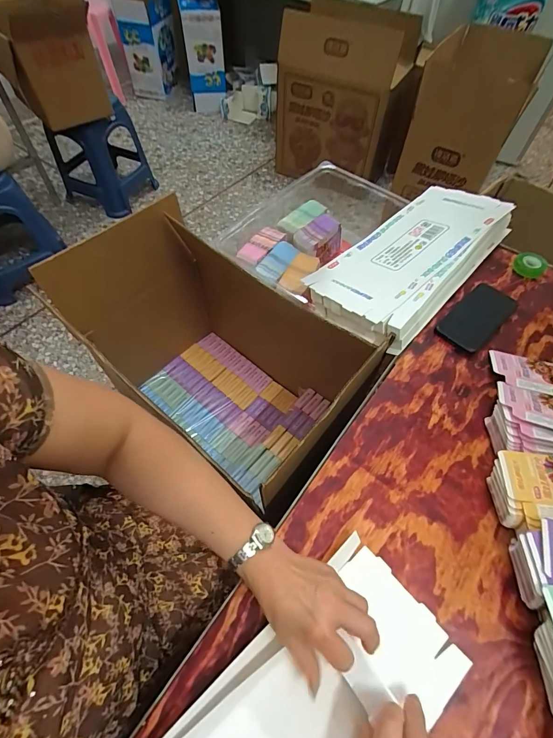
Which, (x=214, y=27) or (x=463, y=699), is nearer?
(x=463, y=699)

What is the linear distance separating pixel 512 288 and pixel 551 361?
0.175 metres

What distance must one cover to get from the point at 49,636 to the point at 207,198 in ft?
6.649

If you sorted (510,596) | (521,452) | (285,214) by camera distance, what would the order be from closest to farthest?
(510,596) < (521,452) < (285,214)

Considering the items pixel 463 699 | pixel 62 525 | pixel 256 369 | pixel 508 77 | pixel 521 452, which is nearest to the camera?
pixel 62 525

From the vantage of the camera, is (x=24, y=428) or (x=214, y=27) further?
(x=214, y=27)

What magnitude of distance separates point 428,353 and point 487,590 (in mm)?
342

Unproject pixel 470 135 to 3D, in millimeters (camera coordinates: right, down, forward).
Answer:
(683, -819, 1257)

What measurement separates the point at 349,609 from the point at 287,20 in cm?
189.4

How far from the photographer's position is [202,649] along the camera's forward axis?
0.374 metres

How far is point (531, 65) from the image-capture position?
4.172 ft

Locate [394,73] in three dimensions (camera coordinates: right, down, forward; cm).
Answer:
(45.5, -112.4, 137.9)

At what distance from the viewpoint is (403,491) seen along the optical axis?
465mm

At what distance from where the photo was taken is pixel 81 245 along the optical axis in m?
0.666

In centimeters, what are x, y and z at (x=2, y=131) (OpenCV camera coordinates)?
(-96.2, -83.2, 128.7)

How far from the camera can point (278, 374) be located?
1.033 meters

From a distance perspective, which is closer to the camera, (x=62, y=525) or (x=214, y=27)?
(x=62, y=525)

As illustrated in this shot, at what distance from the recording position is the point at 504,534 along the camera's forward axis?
0.439 metres

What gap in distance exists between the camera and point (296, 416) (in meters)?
0.881

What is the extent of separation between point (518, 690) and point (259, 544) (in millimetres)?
322

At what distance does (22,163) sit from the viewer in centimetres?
182.9

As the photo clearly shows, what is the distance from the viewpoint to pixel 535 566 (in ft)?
1.245

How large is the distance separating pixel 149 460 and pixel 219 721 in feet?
0.887
